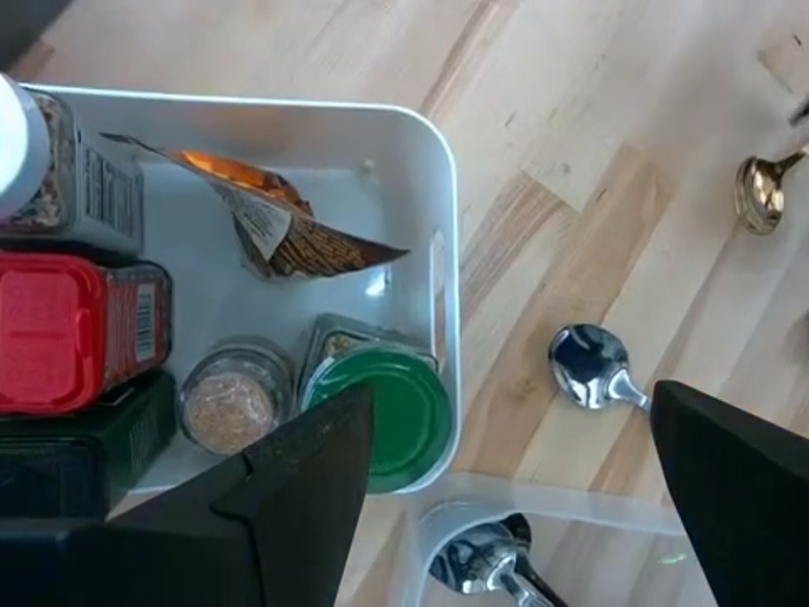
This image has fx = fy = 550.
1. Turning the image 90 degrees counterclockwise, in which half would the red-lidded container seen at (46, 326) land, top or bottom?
Bottom.
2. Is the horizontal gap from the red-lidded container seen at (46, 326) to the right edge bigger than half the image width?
Yes.
